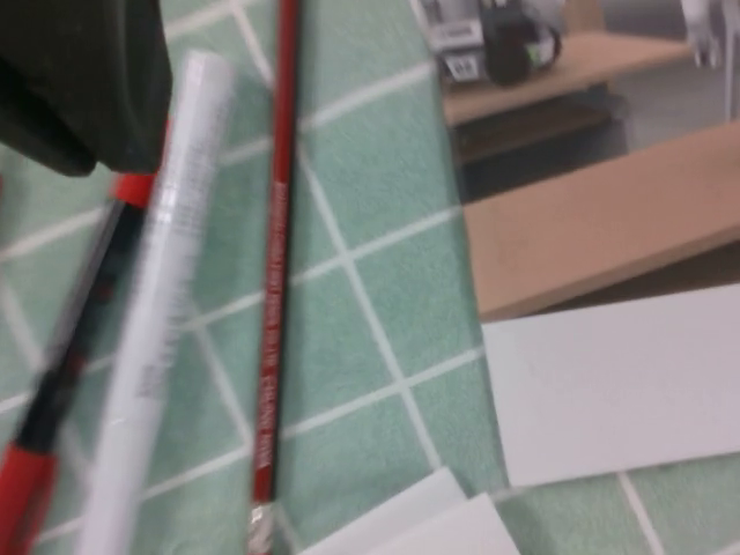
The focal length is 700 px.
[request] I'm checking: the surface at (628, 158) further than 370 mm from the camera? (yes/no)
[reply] No.
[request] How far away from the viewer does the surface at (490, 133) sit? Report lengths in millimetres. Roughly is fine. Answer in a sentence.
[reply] That's 192 mm.
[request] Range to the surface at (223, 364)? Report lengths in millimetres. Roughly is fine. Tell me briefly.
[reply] Looks like 197 mm.
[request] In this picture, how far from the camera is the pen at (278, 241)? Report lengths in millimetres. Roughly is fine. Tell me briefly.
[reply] Roughly 193 mm.
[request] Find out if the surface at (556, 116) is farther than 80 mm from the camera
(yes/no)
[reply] Yes.
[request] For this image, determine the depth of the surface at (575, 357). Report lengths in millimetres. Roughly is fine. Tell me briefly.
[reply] About 194 mm from the camera.
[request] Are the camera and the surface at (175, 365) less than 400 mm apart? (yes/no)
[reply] Yes.
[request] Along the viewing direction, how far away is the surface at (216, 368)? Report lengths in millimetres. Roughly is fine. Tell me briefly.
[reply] Roughly 197 mm.
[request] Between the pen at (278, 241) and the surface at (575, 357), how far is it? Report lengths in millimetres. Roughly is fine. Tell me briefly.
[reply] roughly 88 mm
